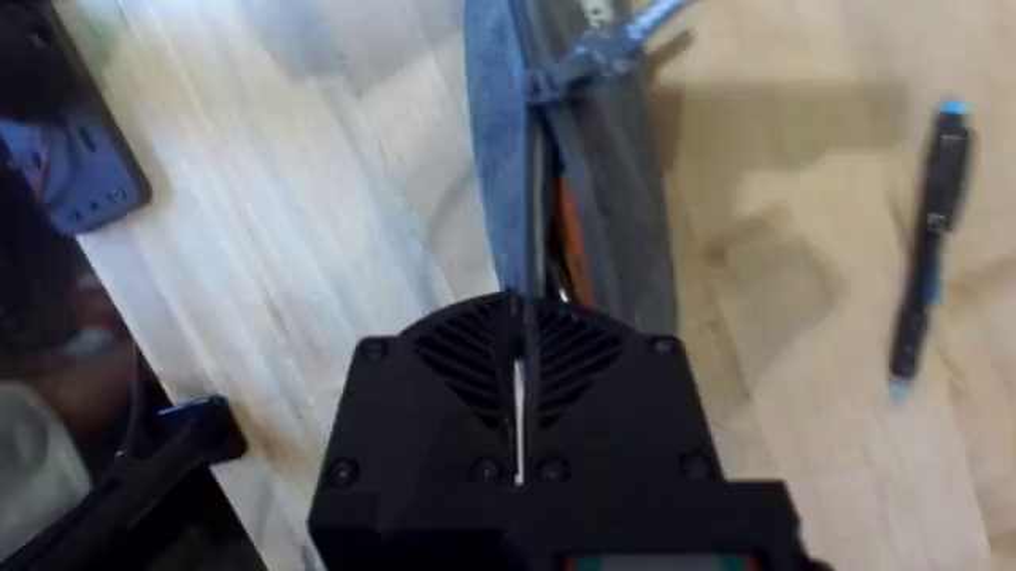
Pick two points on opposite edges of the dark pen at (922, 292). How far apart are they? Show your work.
Physical size ≈ 14.6 cm
Opposite edges: (904, 395), (958, 102)
Size in pixels = sqrt((958 - 904)^2 + (395 - 102)^2) = 298 px
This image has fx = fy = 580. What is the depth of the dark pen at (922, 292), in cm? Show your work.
Distance from the camera = focal length * physical size / size in pixels = 580 * 14.6 / 298 = 28.4 cm
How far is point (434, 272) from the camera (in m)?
0.33
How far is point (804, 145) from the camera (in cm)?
28.1
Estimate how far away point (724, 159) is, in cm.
29.0
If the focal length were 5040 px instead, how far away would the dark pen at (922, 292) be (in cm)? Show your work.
Distance from the camera = focal length * physical size / size in pixels = 5040 * 14.6 / 298 = 246.9 cm
